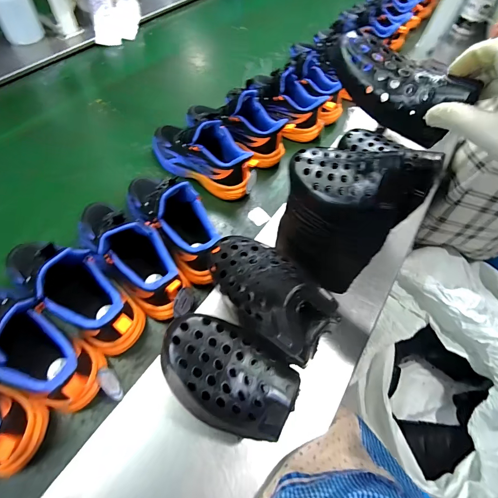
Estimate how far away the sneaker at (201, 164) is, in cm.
62.0
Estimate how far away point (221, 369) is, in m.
0.290
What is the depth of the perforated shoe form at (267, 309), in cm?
31.4
